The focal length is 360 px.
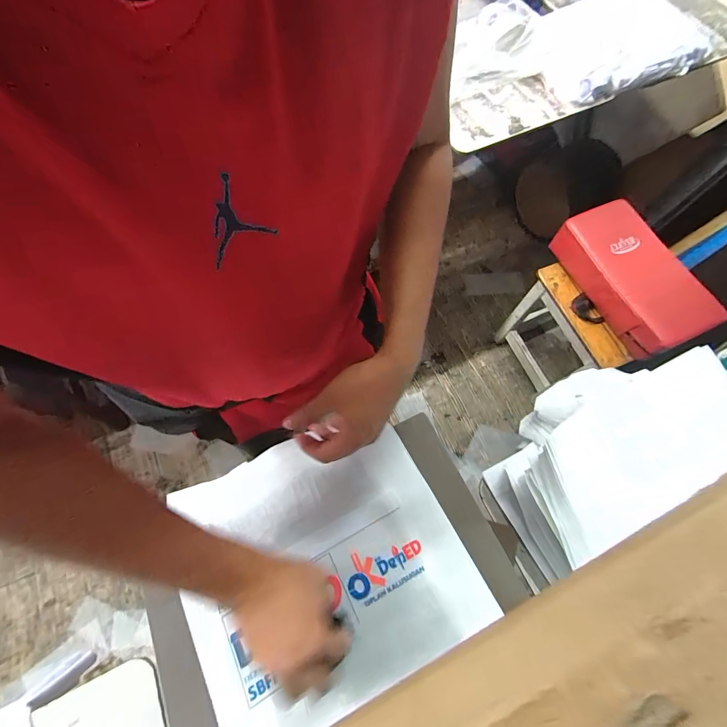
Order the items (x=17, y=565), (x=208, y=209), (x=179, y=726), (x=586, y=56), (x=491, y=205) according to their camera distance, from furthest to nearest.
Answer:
(x=491, y=205) → (x=17, y=565) → (x=586, y=56) → (x=179, y=726) → (x=208, y=209)

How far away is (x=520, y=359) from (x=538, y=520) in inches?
35.07

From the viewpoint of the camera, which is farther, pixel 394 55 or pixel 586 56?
pixel 586 56

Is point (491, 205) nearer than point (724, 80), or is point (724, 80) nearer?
point (724, 80)

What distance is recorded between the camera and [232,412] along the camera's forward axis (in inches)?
20.37

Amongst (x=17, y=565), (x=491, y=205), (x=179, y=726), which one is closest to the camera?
(x=179, y=726)

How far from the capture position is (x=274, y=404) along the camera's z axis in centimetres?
52.5

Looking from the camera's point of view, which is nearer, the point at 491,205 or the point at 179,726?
the point at 179,726

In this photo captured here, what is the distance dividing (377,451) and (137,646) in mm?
1248

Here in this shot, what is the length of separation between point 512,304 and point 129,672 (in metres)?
1.488

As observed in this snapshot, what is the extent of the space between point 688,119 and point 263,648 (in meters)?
1.591

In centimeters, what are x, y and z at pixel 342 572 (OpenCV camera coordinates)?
(-2.3, 23.6, 42.0)

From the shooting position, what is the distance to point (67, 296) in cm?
17.3

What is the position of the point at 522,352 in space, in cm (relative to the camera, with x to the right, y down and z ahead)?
(57.2, -4.1, 129.9)

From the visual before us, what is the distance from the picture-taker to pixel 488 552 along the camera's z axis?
1.353ft

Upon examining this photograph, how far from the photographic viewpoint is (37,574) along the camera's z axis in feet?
4.050

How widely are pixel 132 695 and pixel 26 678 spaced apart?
3.419ft

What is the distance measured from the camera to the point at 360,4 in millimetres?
170

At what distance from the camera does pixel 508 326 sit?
126.8cm

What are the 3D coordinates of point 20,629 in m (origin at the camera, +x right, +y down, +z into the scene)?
(-1.072, 0.830, 1.177)

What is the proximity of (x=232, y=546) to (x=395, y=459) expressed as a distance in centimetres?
20.6

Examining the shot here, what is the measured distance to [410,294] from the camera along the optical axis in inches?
14.03

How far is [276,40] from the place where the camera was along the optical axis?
15.4cm
